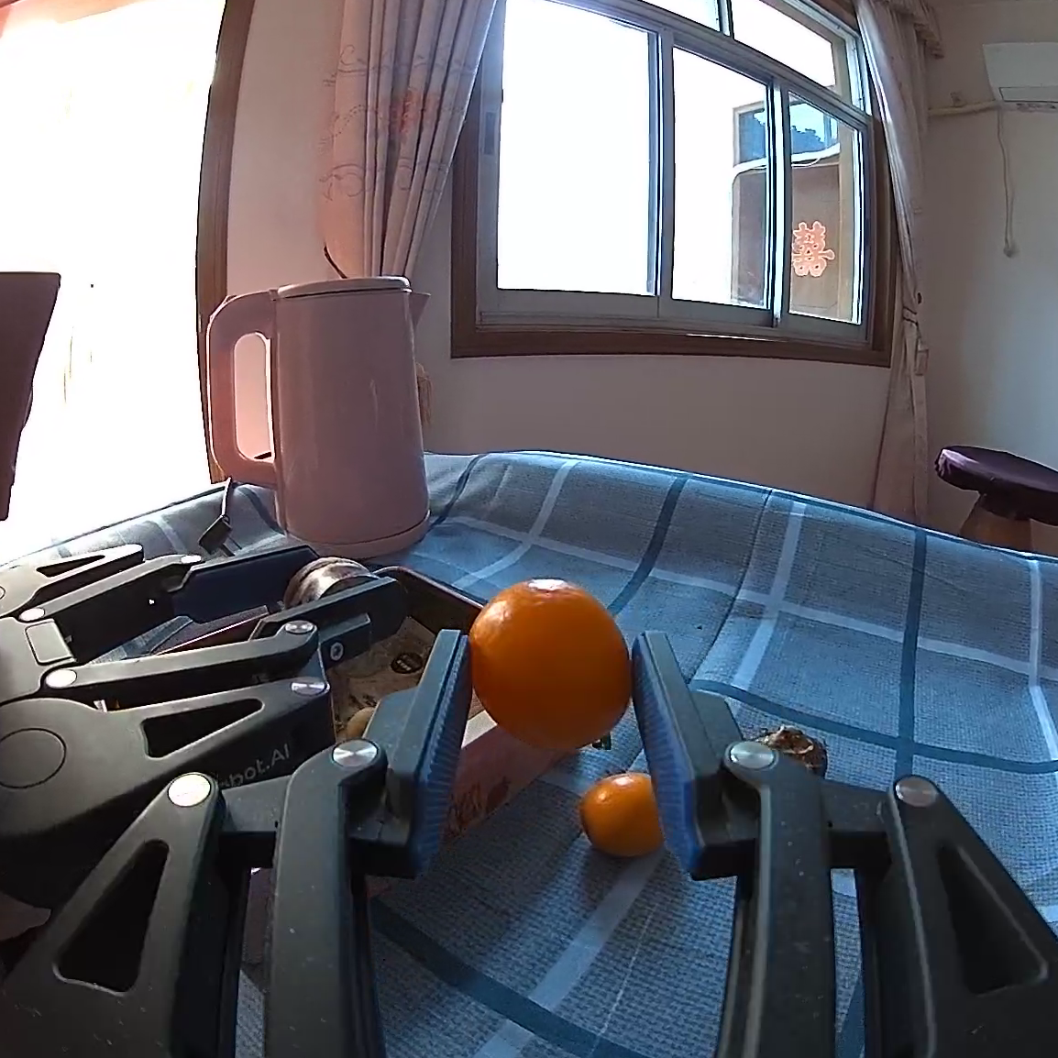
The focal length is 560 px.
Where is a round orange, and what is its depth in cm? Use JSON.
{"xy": [548, 654], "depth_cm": 11.1}
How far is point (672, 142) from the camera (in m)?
1.345
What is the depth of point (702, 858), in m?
0.064
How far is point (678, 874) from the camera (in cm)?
18.4
